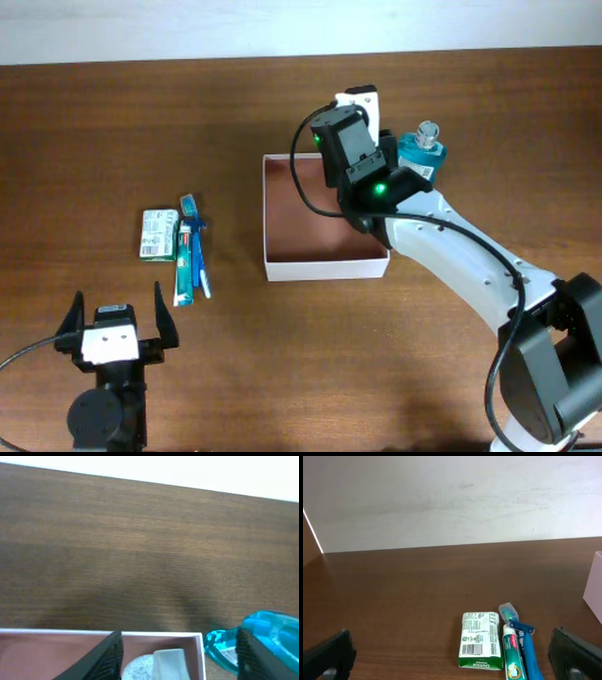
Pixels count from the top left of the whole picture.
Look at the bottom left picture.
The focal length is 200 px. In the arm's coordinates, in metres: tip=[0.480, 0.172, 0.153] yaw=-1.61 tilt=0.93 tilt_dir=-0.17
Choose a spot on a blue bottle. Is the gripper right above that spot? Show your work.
Blue bottle: at (273, 639)
Going straight down, the gripper lands at: (148, 660)
Offset right in the picture ≈ 0.074 m
Offset up in the picture ≈ 0.007 m
Picture right, in the arm's axes = (cos(yaw), sin(yaw)) = (cos(-1.61), sin(-1.61)) = (-0.039, -0.999)
Picture up, in the arm's axes = (-sin(yaw), cos(yaw)) = (0.999, -0.039)
Move = offset right × picture right + offset up × picture up = 0.074 × (-0.039, -0.999) + 0.007 × (0.999, -0.039) = (0.004, -0.074) m
Target = tip + move = (0.480, 0.172) + (0.004, -0.074) = (0.484, 0.098) m
Length of the move = √(0.004² + (-0.074)²) = 0.074 m
Lined up (within 0.02 m)? 0.074 ≥ 0.02, so no
